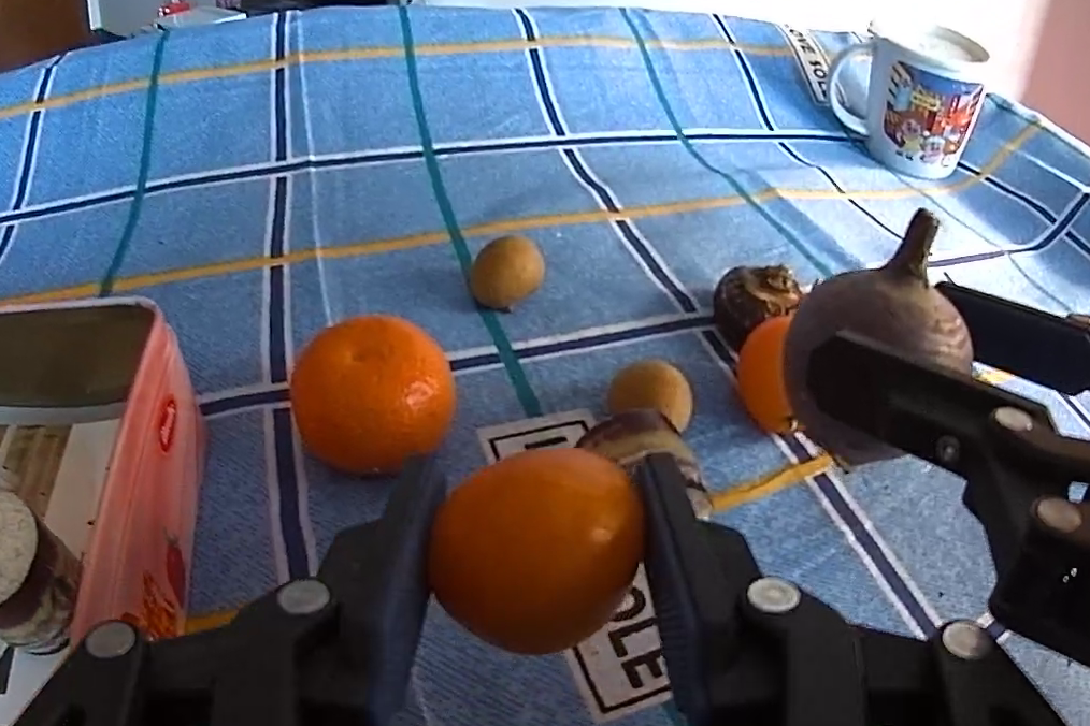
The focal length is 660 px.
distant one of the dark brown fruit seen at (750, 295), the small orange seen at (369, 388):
The dark brown fruit.
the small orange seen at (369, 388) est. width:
45 mm.
